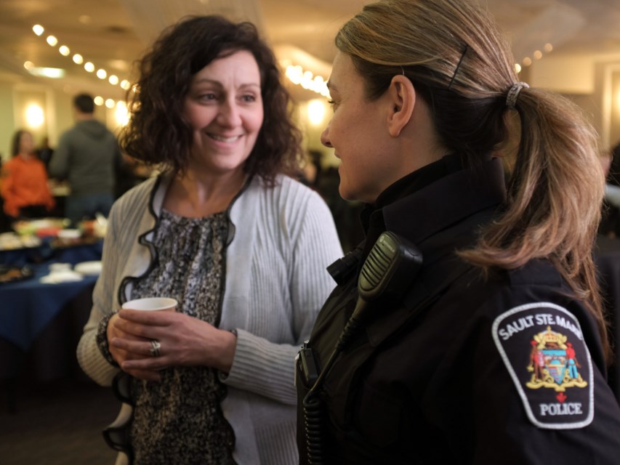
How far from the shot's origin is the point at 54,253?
3.77 metres

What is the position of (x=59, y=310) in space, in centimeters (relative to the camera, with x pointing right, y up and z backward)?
(-129, -40, -325)

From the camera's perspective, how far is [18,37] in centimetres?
968

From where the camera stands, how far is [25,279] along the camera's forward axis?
327 centimetres

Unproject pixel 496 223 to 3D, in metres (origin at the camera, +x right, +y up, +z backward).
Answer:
(0.23, 0.01, -0.78)

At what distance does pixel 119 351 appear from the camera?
1.32m

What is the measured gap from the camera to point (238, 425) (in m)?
1.30

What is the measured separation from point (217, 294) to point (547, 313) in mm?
842

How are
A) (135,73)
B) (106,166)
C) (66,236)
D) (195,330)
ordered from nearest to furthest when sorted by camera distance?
(195,330) → (135,73) → (66,236) → (106,166)

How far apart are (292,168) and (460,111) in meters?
0.80

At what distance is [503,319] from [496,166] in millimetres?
278

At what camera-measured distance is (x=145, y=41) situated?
5.71 m

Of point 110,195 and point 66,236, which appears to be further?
point 110,195

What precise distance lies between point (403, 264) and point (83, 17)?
8.80 meters

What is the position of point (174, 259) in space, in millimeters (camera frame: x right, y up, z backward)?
(-315, -63, -1465)

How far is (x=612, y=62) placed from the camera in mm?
12749

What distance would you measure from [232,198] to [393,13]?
2.37 ft

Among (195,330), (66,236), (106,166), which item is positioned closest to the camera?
(195,330)

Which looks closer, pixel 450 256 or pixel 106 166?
pixel 450 256

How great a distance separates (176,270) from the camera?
1453mm

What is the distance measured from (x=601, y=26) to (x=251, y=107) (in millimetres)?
9406

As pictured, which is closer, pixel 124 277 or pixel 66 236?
pixel 124 277

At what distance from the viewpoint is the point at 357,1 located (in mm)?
1395
